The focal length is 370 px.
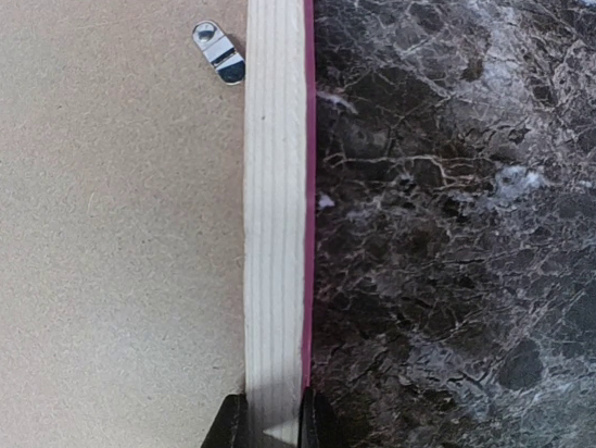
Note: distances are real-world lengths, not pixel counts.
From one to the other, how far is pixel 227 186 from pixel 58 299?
0.071 metres

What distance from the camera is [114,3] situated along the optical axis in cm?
9.6

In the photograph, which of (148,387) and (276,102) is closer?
(276,102)

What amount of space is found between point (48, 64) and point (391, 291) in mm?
134

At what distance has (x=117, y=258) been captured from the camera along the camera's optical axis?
100mm

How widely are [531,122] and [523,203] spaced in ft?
0.077

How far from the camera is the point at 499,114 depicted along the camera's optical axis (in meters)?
0.092

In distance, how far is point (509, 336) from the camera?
0.094 meters

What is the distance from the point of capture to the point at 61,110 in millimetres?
100

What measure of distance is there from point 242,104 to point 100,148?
0.150 feet

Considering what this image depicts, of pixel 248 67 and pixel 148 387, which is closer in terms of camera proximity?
pixel 248 67

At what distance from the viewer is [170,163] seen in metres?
0.097

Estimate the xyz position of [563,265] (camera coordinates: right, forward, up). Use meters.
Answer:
(0.079, 0.090, -0.012)

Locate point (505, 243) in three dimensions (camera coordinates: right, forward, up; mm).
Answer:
(58, 93, -5)

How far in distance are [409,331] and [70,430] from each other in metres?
0.129

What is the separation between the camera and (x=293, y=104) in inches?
3.14

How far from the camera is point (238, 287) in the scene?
0.317 ft

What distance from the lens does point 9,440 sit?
0.383 feet

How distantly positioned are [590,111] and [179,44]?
12.5cm

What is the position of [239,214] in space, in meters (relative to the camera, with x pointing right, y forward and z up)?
(-0.015, 0.096, 0.002)
